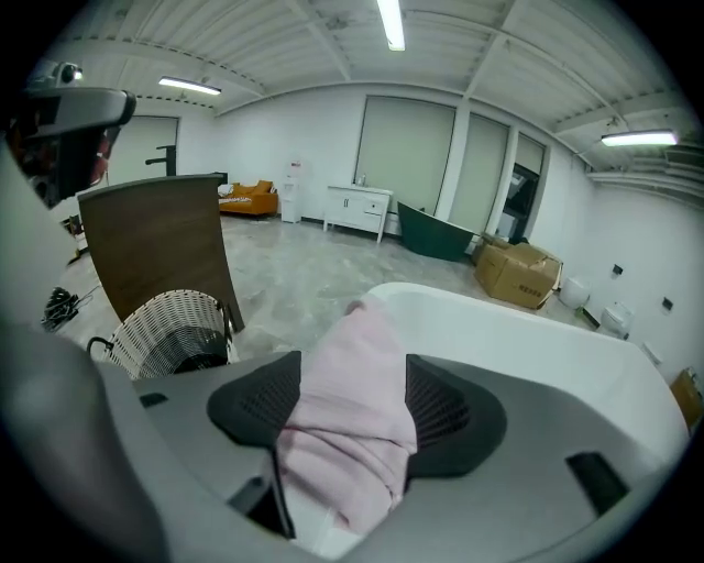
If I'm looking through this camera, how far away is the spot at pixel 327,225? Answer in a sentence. The camera is separated from the spot at pixel 327,225 by 278.7 cm.
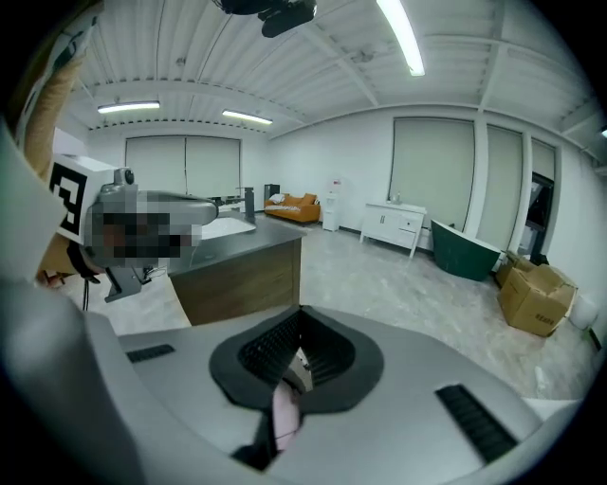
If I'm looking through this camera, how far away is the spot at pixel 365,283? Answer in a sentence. The camera is separated from the spot at pixel 365,283 by 145.0 cm.
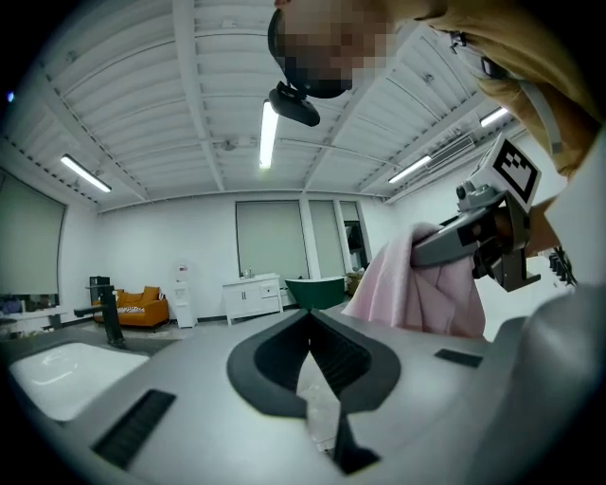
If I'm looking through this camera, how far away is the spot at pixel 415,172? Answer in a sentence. The camera is separated from the spot at pixel 415,172 by 310.2 cm.
